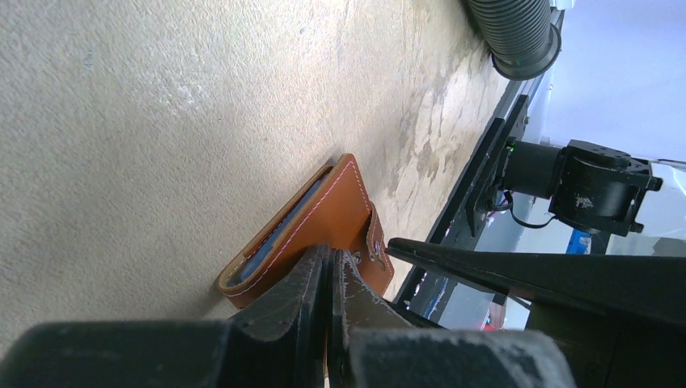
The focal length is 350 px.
What forward advance puts the fingertips level with the brown leather card holder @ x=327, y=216? Use centimeters.
Answer: 1.3 centimetres
Sideways adjustment for the brown leather card holder? Use centimeters.
Answer: left by 0.1 centimetres
